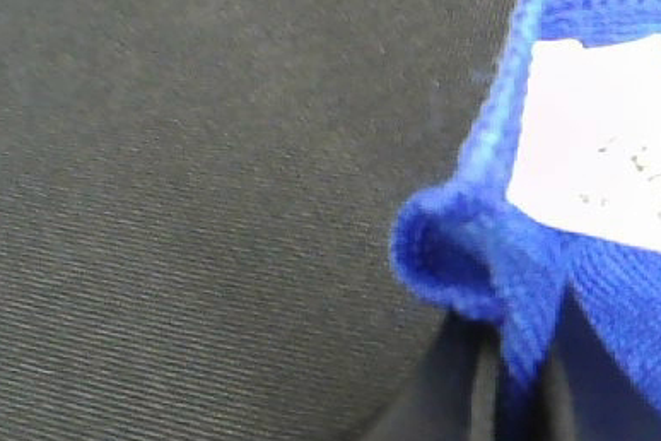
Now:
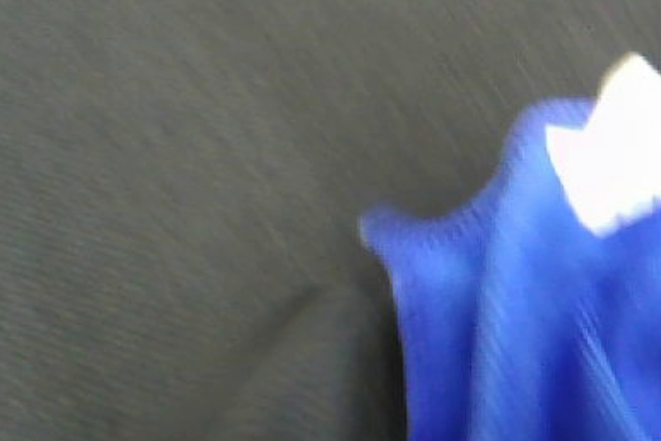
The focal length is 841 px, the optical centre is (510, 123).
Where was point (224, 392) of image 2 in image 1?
on the gripper
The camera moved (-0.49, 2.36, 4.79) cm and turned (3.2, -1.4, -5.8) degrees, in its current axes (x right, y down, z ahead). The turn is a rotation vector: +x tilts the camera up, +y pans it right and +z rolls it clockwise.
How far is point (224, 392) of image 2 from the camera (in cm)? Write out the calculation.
In image 1: it moves with the camera, so can't triangulate
Depth by eye ≈ 8.9 cm
